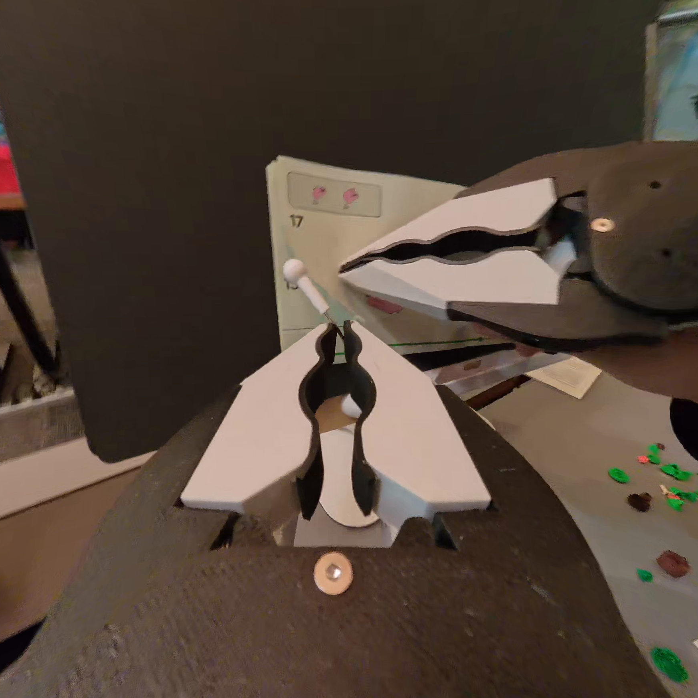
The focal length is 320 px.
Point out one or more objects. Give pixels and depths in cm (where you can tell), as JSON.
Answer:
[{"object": "clear stand", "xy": [495, 369]}, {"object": "open instruction booklet", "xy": [329, 236], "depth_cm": 16.1}, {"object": "black board", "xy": [163, 178], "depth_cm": 11.8}, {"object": "small white ball-headed pin", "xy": [303, 280], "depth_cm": 13.8}, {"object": "grey table", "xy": [557, 489]}]

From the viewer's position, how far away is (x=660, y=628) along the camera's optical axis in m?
0.23

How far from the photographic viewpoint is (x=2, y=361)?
57.79 inches

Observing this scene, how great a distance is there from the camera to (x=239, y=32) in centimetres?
12.7

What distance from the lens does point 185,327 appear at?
0.419 feet

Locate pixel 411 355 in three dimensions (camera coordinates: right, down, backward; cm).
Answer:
(3.7, 0.5, -19.5)

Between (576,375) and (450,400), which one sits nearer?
(450,400)

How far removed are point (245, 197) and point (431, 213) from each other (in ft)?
0.28

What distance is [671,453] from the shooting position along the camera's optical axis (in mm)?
376

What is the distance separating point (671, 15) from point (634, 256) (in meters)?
6.96

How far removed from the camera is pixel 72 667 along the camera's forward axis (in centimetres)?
3.9

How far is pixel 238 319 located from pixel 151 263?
0.124 ft

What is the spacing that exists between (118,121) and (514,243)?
0.16 meters

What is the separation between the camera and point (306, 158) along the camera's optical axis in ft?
0.48

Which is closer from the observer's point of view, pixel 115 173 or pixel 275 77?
pixel 115 173

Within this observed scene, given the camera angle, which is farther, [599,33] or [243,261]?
[599,33]

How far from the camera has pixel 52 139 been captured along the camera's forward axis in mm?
102

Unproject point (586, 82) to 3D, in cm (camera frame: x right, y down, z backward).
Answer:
(17.8, -20.1, -25.3)
